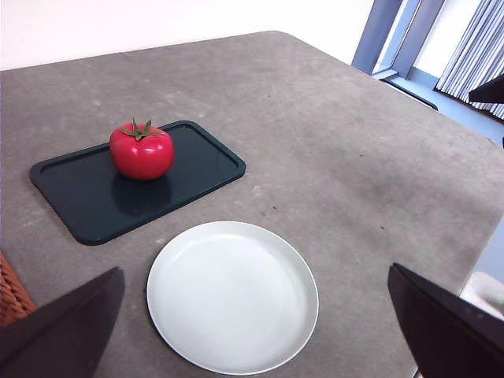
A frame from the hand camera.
<question>In standard image coordinates, is the x value of the tray seen at x=93, y=198 less than half the image width?</question>
<answer>Yes</answer>
<question>If the tray seen at x=93, y=198 swapped spots with whatever lies at the centre of the frame, would the tray seen at x=93, y=198 head left or right?</question>
<answer>Right</answer>
<question>For someone behind the camera facing the same way, is the brown woven basket seen at x=16, y=305 on their right-hand side?</question>
<answer>No</answer>
